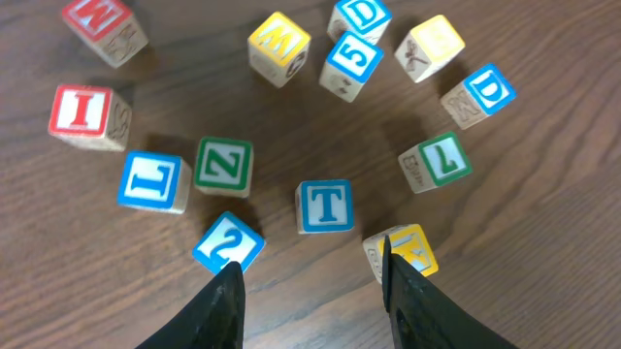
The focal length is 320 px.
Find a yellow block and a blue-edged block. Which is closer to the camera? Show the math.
Yellow block: pixel (278, 38), depth ≈ 20.3 cm
Blue-edged block: pixel (231, 242), depth ≈ 17.2 cm
Comparison: 17.2 < 20.3
Answer: blue-edged block
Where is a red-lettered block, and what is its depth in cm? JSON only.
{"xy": [91, 112], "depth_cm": 17.7}
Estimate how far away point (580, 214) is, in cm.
24.0
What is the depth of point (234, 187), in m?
0.179
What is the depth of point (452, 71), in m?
0.251
